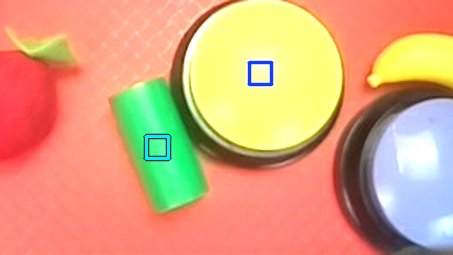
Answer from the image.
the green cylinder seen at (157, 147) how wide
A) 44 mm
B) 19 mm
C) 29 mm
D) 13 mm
C) 29 mm
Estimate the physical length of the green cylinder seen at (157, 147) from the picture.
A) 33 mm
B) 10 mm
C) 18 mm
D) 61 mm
D) 61 mm
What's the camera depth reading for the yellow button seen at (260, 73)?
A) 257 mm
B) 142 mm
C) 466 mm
A) 257 mm
